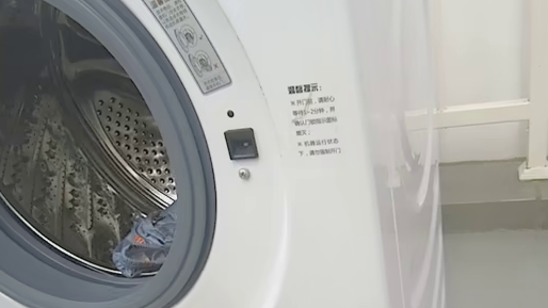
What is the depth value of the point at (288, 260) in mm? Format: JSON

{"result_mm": 375}

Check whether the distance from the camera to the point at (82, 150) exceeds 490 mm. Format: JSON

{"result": true}

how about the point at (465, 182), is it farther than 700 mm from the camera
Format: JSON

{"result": true}

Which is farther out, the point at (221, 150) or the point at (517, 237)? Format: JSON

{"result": "point at (517, 237)"}

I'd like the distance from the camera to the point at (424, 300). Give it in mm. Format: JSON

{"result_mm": 513}

